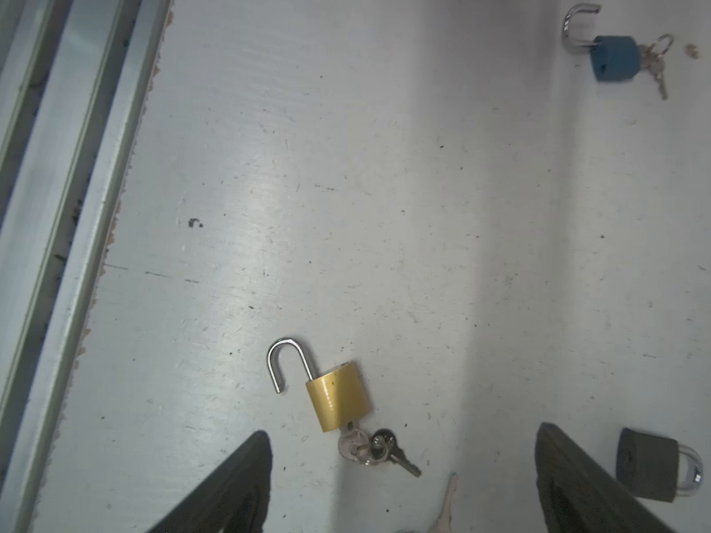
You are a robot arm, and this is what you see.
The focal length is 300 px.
sensor-to-surface at 480,455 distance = 147 mm.
camera range to the surface at 229,368 = 152 mm.
camera-to-surface at 281,313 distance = 157 mm.
Distance (the surface at 535,268, the surface at 480,455) = 104 mm.
distance from camera to the surface at 249,443 = 86 mm.
the surface at 535,268 depth value = 163 mm.
